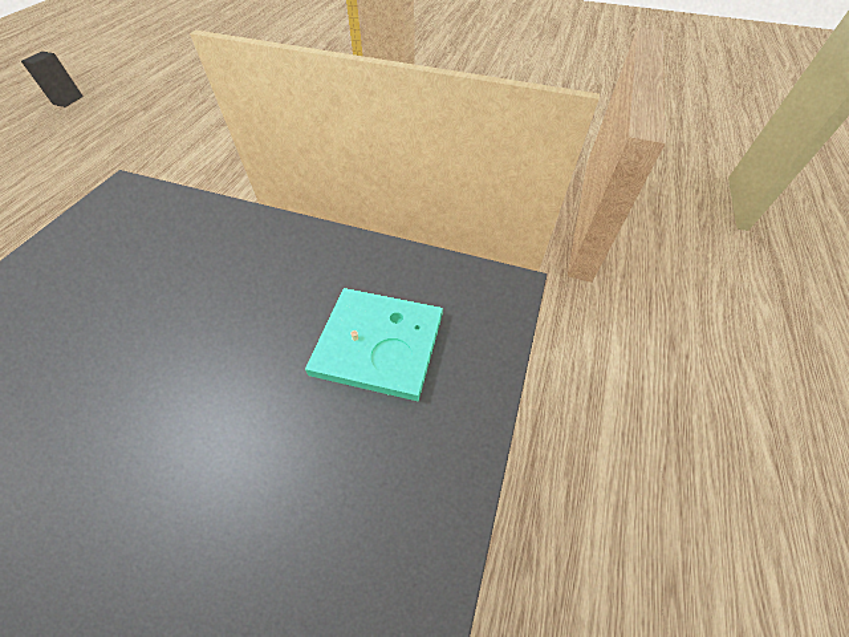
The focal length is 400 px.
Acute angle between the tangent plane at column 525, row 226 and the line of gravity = 0 deg
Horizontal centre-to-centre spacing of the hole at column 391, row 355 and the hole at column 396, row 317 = 0.059 m
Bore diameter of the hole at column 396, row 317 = 0.019 m
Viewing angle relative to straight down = 36 deg
